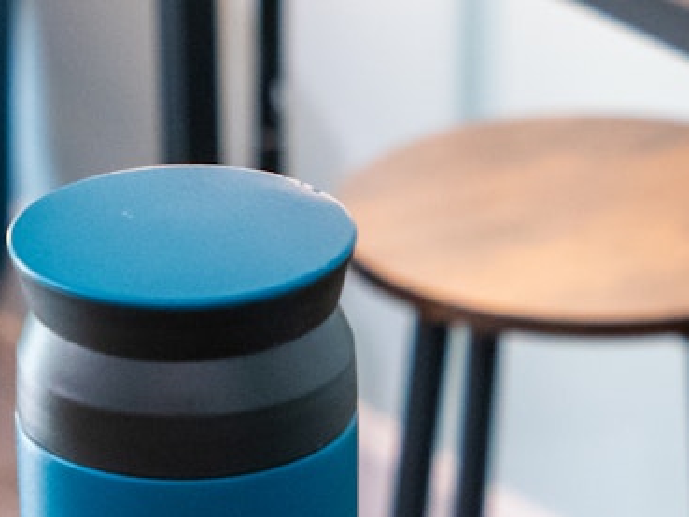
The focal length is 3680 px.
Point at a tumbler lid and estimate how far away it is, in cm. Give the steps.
Position in the image: (182, 260)
Edges: (17, 264), (350, 252)
Apparent size = √((350 - 17)² + (264 - 252)²) = 333 px
True size ≈ 7.2 cm
Depth = focal length · true size / apparent size = 3680 · 7.2 / 333 = 79.6 cm
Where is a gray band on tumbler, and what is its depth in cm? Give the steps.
Position in the image: (185, 404)
Edges: (17, 407), (353, 400)
Apparent size = √((353 - 17)² + (407 - 400)²) = 336 px
True size ≈ 7.3 cm
Depth = focal length · true size / apparent size = 3680 · 7.3 / 336 = 80.0 cm
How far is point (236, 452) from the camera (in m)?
0.79
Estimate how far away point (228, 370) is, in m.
0.79
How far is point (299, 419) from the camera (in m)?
0.80
